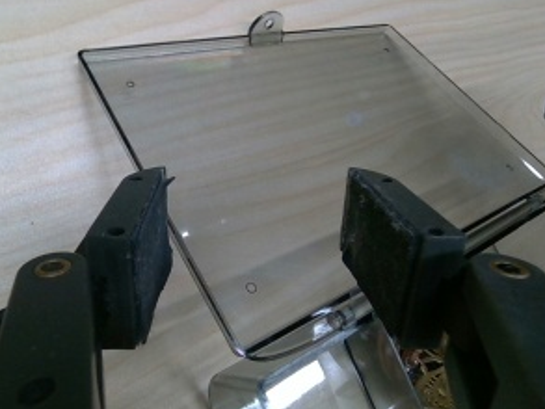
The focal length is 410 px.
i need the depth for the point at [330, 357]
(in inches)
6.3in
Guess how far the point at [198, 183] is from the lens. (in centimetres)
15.6cm
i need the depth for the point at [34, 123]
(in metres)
0.132m
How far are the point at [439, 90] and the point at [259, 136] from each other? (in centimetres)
14.1cm
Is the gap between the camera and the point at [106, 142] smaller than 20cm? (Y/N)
Y
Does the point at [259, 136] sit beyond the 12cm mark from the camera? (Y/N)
Y
